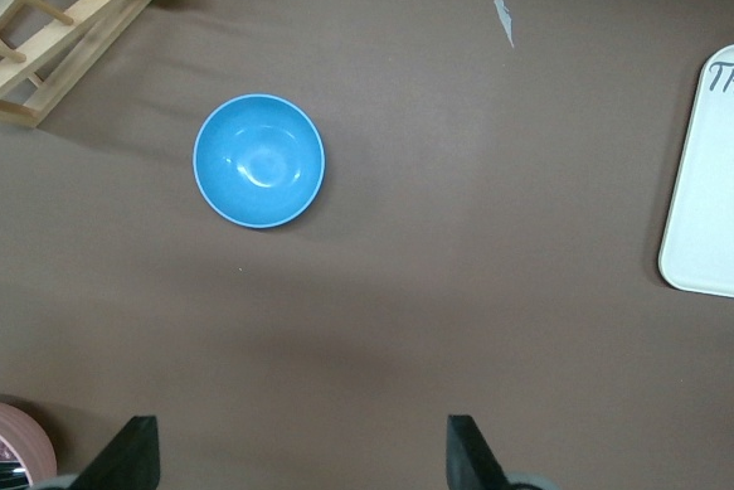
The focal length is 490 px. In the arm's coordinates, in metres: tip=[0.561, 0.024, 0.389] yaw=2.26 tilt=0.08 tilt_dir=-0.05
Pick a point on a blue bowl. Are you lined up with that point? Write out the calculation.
Blue bowl: pixel (259, 156)
Where the gripper would land: (344, 246)
Gap right in the image ≈ -0.090 m
Gap up in the image ≈ 0.100 m
Image right, in the arm's axes = (cos(yaw), sin(yaw)) = (cos(2.26), sin(2.26)) = (-0.636, 0.772)
Image up, in the arm's axes = (-sin(yaw), cos(yaw)) = (-0.772, -0.636)
Move = gap right × image right + gap up × image up = -0.090 × (-0.636, 0.772) + 0.100 × (-0.772, -0.636) = (-0.020, -0.133) m
New position = tip + move = (0.561, 0.024) + (-0.020, -0.133) = (0.541, -0.109) m
Length of the move = √((-0.020)² + (-0.133)²) = 0.134 m
Lined up (within 0.02 m)? 0.134 ≥ 0.02, so no
